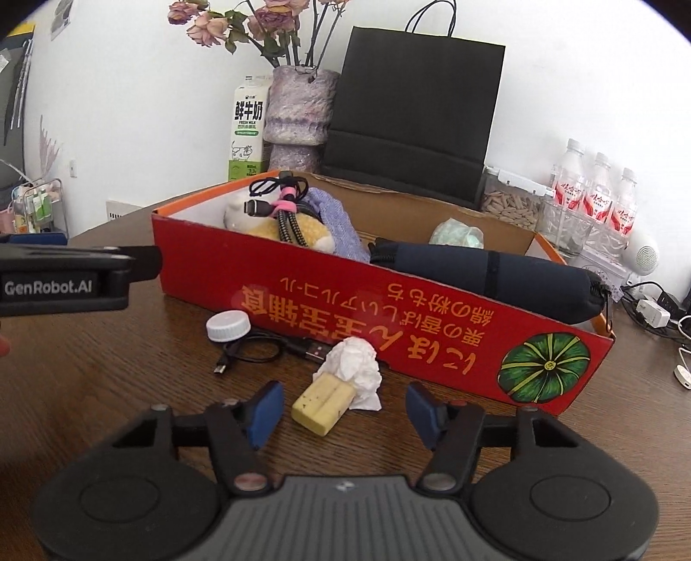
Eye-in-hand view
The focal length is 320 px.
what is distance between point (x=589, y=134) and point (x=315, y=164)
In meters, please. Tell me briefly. As the crow flies, point (x=589, y=134) to point (x=315, y=164) is 0.524 meters.
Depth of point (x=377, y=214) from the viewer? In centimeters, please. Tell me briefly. Measured from the camera, point (x=377, y=214) is 38.2 centimeters away.
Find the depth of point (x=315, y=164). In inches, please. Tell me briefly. From where the picture was taken, point (x=315, y=164) is about 21.5 inches away.
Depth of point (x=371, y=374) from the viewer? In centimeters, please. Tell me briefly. In camera coordinates, point (x=371, y=374) has a depth of 17.3 centimeters.
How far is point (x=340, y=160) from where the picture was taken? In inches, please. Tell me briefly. Along the camera's viewing axis, point (x=340, y=160) is 19.4 inches out.
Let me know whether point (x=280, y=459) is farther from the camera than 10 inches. No
